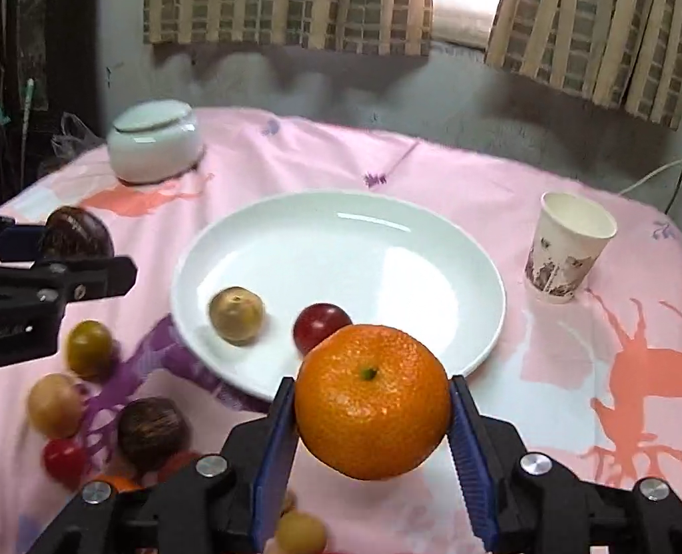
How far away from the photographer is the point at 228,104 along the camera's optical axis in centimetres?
119.7

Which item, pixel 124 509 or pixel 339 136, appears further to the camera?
pixel 339 136

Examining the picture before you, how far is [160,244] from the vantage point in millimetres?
379

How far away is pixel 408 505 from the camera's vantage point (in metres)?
0.20

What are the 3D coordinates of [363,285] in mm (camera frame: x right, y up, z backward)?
(19, -7, -339)

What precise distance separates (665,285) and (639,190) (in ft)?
2.18

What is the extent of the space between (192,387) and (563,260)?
0.30 metres

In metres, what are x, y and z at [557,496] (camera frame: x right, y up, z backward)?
(0.039, -0.040, -0.059)

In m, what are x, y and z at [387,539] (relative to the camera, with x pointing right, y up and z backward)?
(0.022, -0.138, -0.184)

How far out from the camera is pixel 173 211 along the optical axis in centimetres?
42.6

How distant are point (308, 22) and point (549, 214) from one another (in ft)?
2.61

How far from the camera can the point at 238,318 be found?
26.5 cm

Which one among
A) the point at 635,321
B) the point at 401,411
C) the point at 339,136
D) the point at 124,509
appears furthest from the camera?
the point at 339,136

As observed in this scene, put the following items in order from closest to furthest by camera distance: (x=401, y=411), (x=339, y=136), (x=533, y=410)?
(x=401, y=411)
(x=533, y=410)
(x=339, y=136)

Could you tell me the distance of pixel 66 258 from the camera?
0.14 metres

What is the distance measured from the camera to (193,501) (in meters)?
0.06

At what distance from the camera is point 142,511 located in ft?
0.21

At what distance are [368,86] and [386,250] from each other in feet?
2.64

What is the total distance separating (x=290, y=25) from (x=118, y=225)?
0.77 metres

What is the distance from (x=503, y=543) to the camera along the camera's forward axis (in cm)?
5.8

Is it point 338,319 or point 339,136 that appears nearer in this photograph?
point 338,319

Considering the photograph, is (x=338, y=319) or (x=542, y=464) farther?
(x=338, y=319)

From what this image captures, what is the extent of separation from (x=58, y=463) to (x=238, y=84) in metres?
1.20
